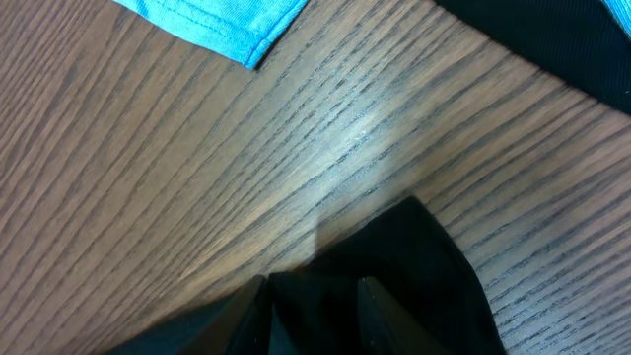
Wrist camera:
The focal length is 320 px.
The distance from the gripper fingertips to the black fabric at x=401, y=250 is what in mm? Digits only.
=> 48
